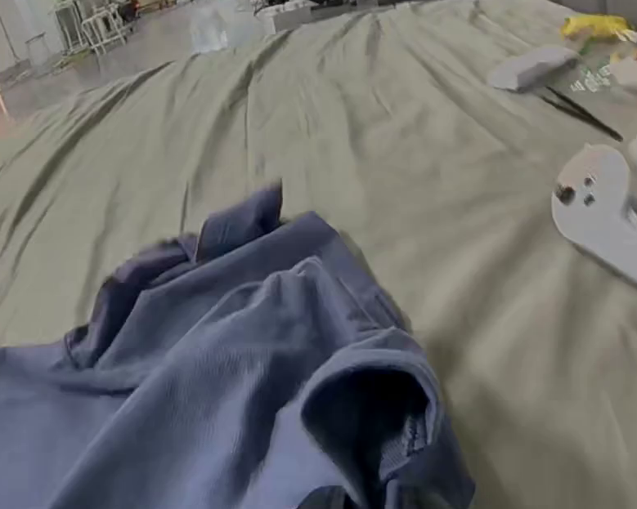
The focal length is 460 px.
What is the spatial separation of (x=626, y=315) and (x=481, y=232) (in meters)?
0.112

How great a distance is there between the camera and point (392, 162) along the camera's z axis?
38.9cm

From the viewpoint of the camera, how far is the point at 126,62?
157.00 inches

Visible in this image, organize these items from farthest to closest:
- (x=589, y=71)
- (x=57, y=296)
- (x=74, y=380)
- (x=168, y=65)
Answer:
(x=168, y=65)
(x=589, y=71)
(x=57, y=296)
(x=74, y=380)

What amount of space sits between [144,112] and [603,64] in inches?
25.20

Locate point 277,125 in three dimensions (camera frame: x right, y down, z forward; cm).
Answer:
(-4.6, -14.2, 50.0)

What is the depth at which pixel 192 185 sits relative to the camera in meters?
0.432

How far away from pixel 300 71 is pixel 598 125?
0.418 metres

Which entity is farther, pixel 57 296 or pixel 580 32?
pixel 580 32

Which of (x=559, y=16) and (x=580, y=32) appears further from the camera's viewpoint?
(x=559, y=16)

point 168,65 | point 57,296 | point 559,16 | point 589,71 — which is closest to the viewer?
point 57,296

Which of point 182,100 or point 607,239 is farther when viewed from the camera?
point 182,100

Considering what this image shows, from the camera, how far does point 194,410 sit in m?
0.188

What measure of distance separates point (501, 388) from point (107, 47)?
5.901 m

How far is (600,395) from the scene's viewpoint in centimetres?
19.1

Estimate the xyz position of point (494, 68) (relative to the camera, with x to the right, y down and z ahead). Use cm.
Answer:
(21.3, -23.8, 52.5)

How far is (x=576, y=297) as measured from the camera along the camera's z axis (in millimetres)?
240

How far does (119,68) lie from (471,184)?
14.208 feet

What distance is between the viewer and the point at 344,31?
0.794 meters

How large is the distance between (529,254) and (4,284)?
0.451 m

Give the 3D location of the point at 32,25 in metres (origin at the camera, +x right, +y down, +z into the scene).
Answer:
(-4.153, -3.313, 5.418)

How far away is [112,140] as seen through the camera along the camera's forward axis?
0.603m

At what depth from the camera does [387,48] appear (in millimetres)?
657
